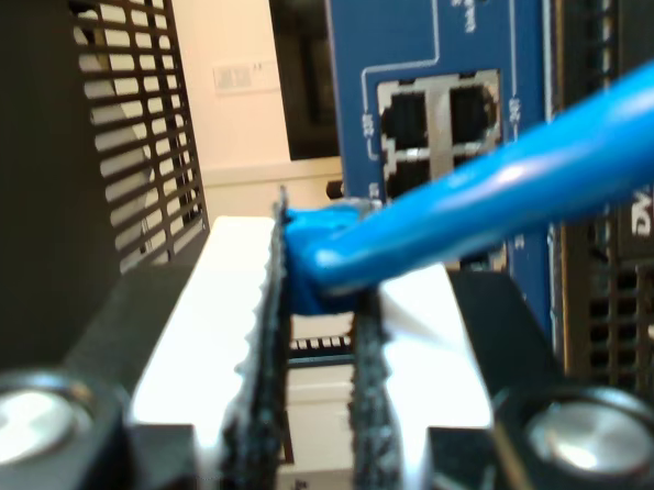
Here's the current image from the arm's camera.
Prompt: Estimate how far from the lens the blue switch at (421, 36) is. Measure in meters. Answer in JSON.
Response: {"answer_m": 0.141}

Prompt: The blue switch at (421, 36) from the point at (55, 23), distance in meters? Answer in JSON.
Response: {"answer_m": 0.260}

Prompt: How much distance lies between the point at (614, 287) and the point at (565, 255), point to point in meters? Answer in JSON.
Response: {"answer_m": 0.013}

